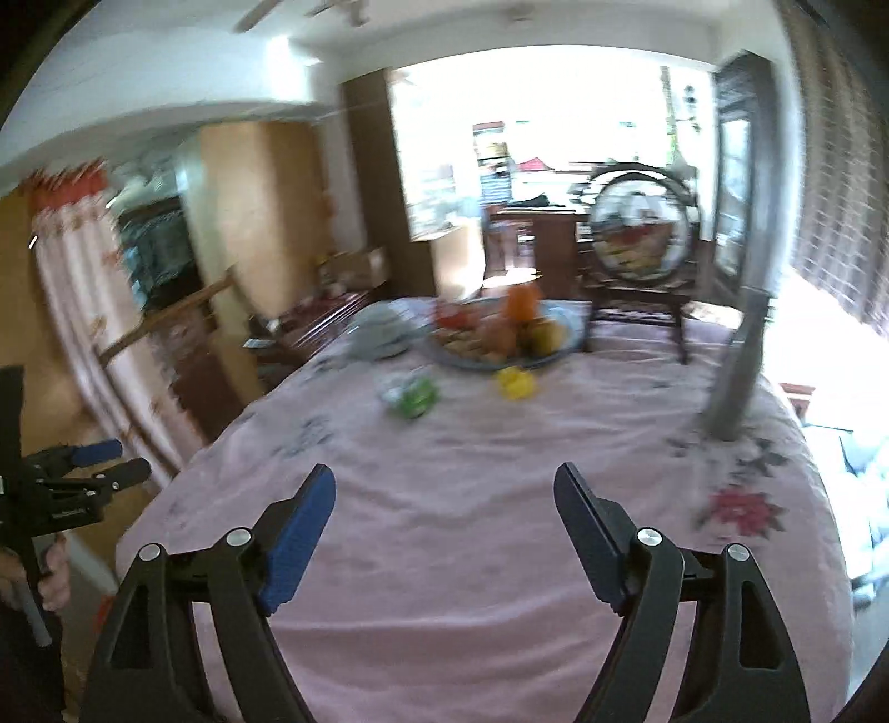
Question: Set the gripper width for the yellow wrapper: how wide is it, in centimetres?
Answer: About 6.2 cm

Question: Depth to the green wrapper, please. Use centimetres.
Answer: About 50.1 cm

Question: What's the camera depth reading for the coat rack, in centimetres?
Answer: I'd need a view that shows the coat rack, and this one doesn't.

